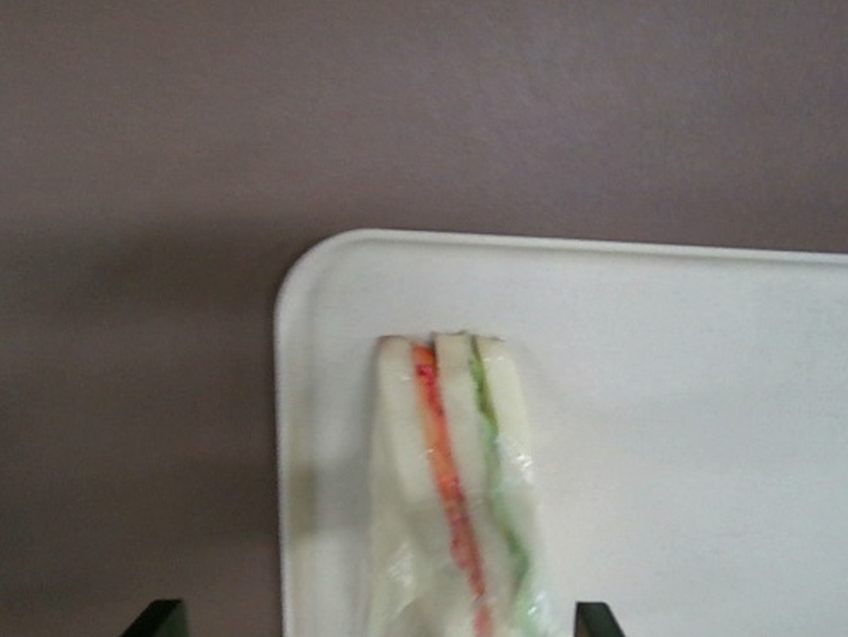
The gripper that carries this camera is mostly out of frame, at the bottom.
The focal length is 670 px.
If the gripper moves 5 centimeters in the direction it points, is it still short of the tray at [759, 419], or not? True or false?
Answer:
True
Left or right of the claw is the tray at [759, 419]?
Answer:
Right
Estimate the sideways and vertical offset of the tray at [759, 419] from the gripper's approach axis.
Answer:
Right by 14.5 centimeters and up by 2.5 centimeters
